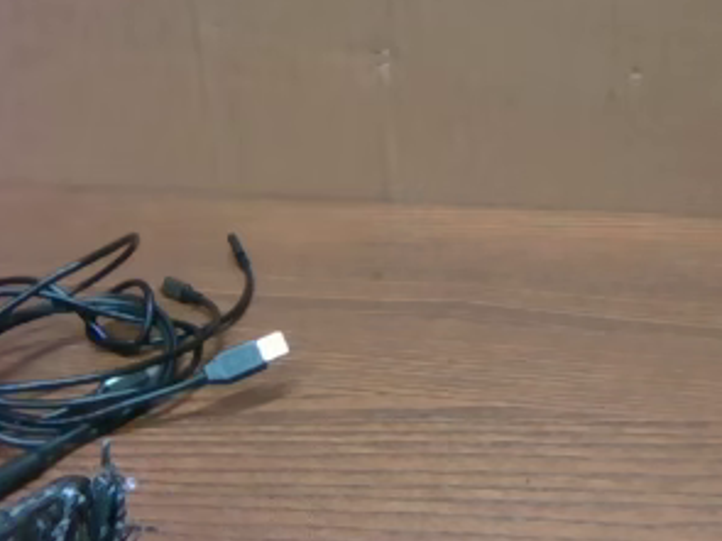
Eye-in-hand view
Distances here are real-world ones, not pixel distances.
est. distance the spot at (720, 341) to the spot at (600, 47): 24 centimeters.
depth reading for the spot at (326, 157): 66 centimeters.
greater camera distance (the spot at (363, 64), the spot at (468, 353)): The spot at (363, 64).
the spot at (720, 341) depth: 44 centimeters.
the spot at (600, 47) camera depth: 56 centimeters.
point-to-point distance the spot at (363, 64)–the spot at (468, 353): 27 centimeters.
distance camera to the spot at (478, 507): 35 centimeters.
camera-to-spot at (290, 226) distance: 63 centimeters.
